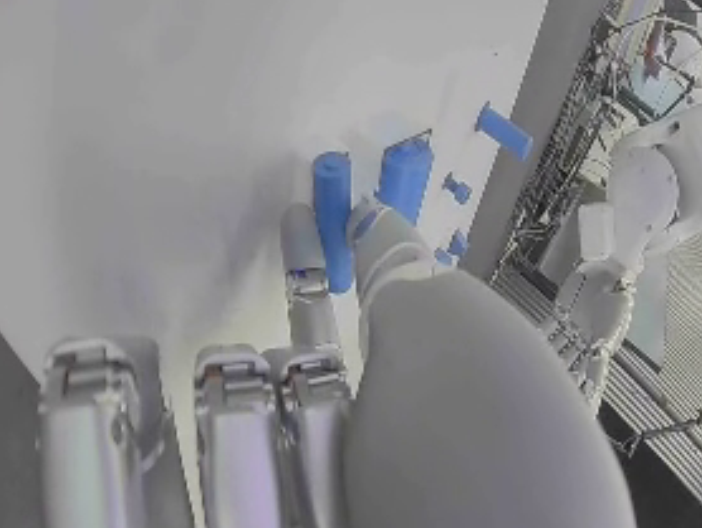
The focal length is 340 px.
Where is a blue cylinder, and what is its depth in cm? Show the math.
Location: (407, 168)
Edge pixels: (382, 173), (427, 182)
Size in pixels = √((427 − 382)² + (182 − 173)²) = 46 px
Physical size ≈ 2.1 cm
Distance from the camera = focal length × physical size / size in pixels = 340 × 2.1 / 46 = 15.5 cm
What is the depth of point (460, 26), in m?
0.168
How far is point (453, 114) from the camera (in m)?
0.213
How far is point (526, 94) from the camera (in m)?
0.346
